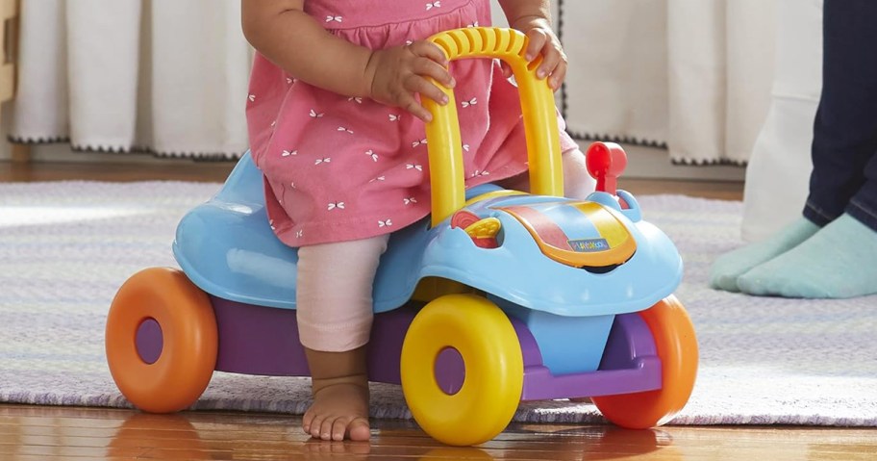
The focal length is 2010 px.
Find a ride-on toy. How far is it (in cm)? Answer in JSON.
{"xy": [466, 278], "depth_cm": 159.5}
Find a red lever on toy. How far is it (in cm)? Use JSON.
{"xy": [606, 165], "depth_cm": 176.6}
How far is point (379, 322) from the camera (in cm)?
174.0
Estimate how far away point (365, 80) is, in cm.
171.2
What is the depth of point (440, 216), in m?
1.705
